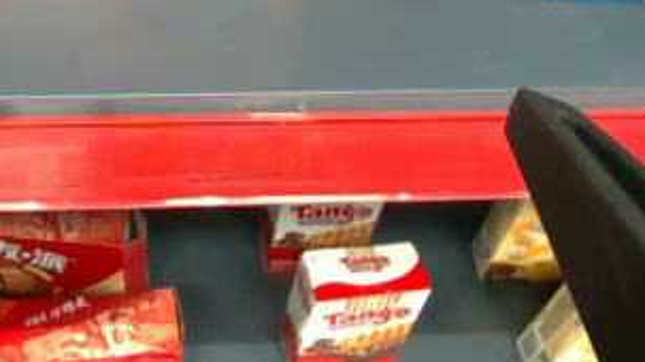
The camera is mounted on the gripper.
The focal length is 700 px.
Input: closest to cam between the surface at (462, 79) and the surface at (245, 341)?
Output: the surface at (462, 79)
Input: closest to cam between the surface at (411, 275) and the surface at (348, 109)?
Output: the surface at (348, 109)
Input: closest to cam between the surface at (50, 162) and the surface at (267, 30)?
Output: the surface at (50, 162)
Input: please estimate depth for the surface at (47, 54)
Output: approx. 27.3cm
